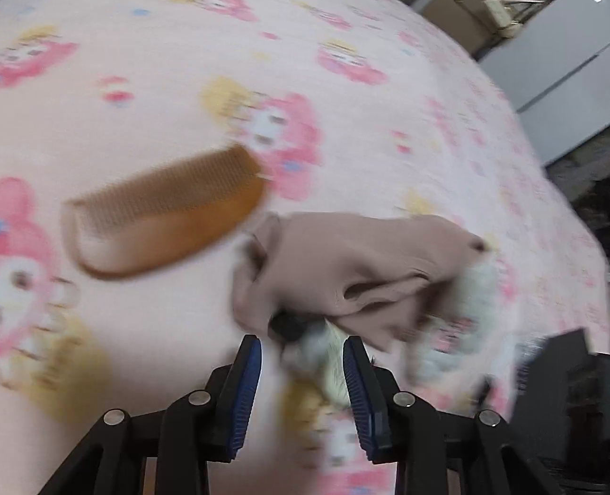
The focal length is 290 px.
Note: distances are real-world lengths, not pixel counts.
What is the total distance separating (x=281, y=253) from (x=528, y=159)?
979 mm

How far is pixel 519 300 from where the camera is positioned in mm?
323

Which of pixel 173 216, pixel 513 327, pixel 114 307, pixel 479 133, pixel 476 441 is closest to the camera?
pixel 476 441

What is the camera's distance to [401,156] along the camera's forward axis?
0.251 meters

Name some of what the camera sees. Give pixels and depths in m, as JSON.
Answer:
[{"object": "pink cartoon-print blanket", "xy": [159, 56], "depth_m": 0.153}, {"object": "black cap", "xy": [287, 326], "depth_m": 0.137}, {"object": "beige cloth", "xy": [359, 264], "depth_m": 0.135}, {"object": "brown comb", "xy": [164, 212], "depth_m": 0.129}]

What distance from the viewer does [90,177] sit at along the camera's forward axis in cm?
10.7

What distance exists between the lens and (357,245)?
136 mm

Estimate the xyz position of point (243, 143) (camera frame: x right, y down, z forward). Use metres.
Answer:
(-0.038, -0.065, 0.171)

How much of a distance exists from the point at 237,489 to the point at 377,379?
9.3cm

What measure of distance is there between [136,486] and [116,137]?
15.1 centimetres

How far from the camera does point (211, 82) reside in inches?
6.70

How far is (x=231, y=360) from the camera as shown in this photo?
0.425ft

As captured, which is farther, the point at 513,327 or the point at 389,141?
the point at 513,327

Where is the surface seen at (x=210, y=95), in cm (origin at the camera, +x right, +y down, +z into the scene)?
(-6.1, -10.2, 16.6)

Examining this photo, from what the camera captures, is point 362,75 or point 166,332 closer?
point 166,332

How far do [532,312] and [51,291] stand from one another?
528 millimetres

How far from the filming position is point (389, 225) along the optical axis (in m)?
0.149

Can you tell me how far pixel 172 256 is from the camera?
0.421 feet
